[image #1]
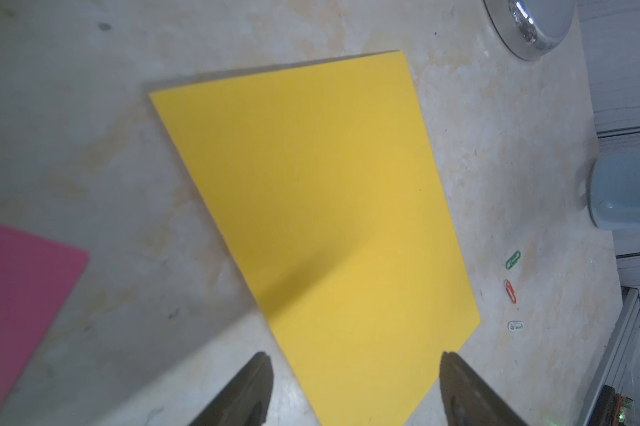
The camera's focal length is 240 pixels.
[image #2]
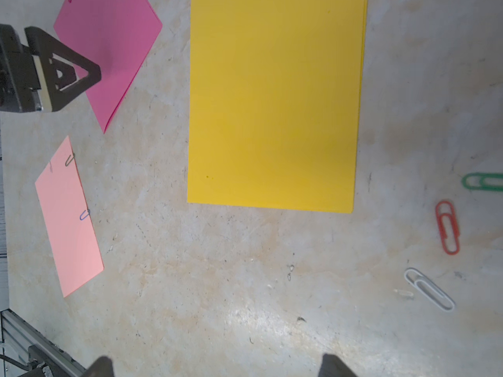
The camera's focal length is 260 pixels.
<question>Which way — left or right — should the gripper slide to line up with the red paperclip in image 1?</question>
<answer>right</answer>
